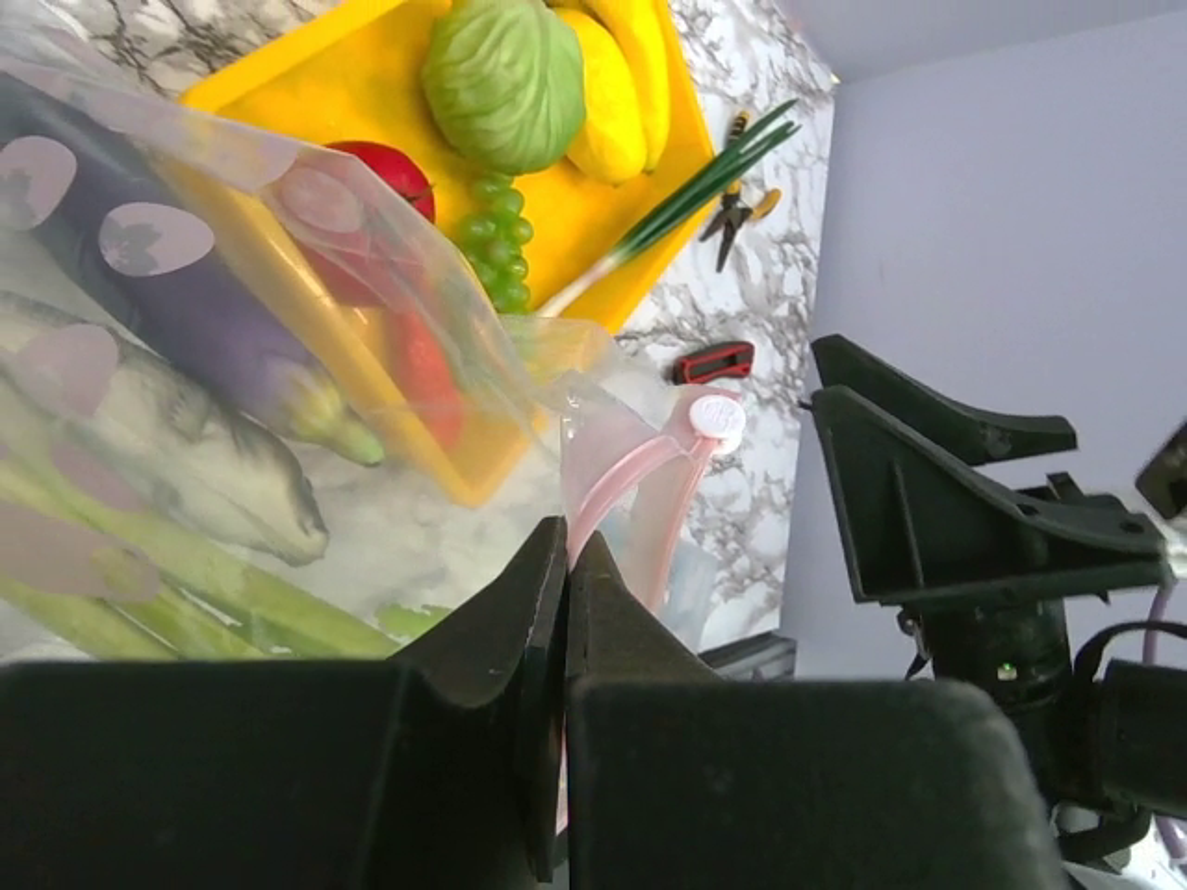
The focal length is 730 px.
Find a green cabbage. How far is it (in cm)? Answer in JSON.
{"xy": [505, 91], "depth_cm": 39.4}
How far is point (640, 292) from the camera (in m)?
0.526
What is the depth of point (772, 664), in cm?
93.8
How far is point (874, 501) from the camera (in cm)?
26.5
